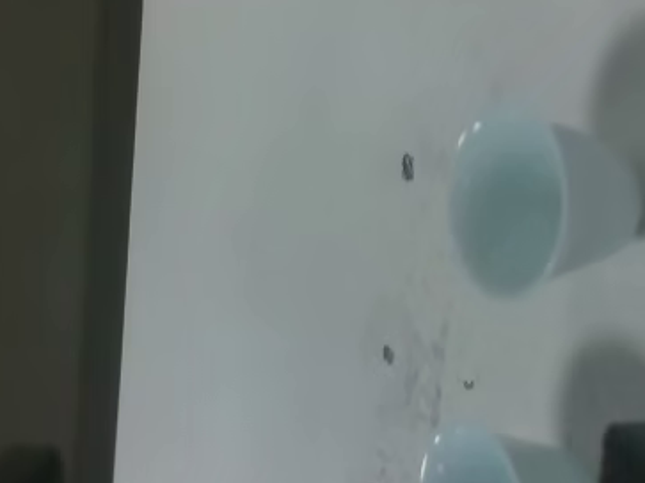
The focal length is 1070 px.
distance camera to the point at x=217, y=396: 64 cm
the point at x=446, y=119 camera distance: 40 cm
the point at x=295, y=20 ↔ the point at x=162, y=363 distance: 30 cm
